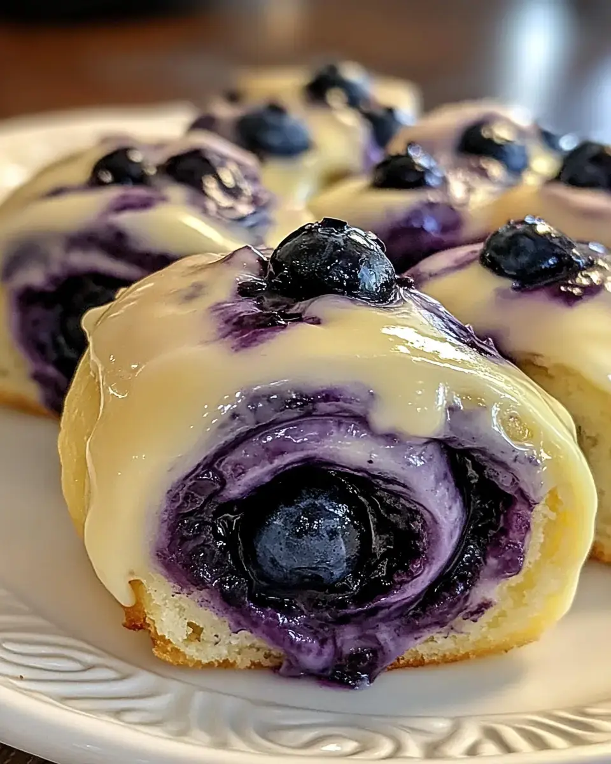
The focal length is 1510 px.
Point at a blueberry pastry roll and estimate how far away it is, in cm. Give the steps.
Location: (319, 466)
Edge pixels: (75, 382), (583, 558)
Span in pixels = sqrt((583 - 75)**2 + (558 - 382)**2) = 538 px
Actual span ~ 6.3 cm
Distance from the camera = focal length * actual span / span in pixels = 1510 * 6.3 / 538 = 17.7 cm
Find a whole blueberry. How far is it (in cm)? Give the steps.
Location: (331, 263)
Edge pixels: (270, 259), (394, 270)
Span in pixels = sqrt((394 - 270)**2 + (270 - 259)**2) = 124 px
Actual span ~ 1.5 cm
Distance from the camera = focal length * actual span / span in pixels = 1510 * 1.5 / 124 = 18.3 cm
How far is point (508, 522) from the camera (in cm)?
18.0
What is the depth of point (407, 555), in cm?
17.7
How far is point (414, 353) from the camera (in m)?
0.173
